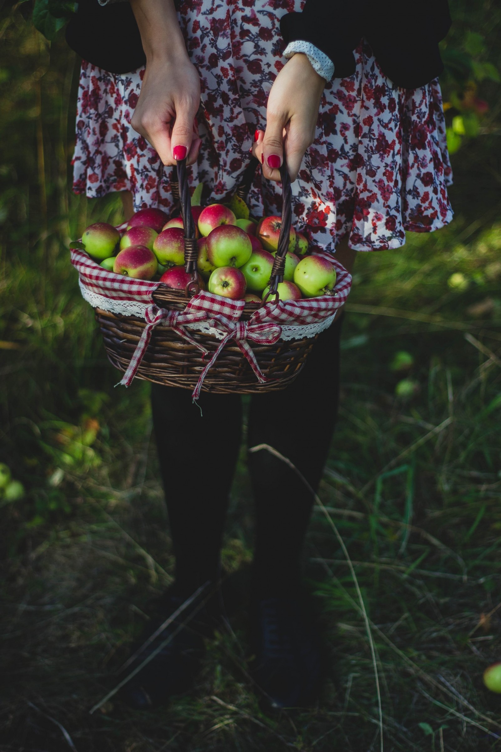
From the viewpoint of this photo, the black boot seen at (170,648) is 1112 millimetres away.
Between the wicker basket seen at (204,345) and the gingham ribbon bow seen at (167,321), the distance is 47 millimetres.
In the real scene, the pile of apples seen at (217,253) and pixel (181,424) are separated by 275 millimetres, point to point.
The depth at the pile of apples is 832 millimetres.
Between pixel (433,561) and the white polka dot cuff, the one that comes first in depth is the white polka dot cuff.
